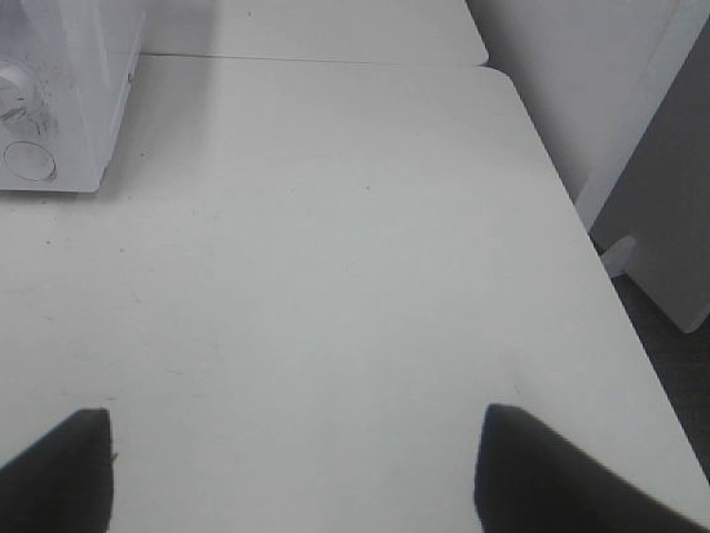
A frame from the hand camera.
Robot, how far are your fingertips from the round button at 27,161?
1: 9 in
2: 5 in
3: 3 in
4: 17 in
4
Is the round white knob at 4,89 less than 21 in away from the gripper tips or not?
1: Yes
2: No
1
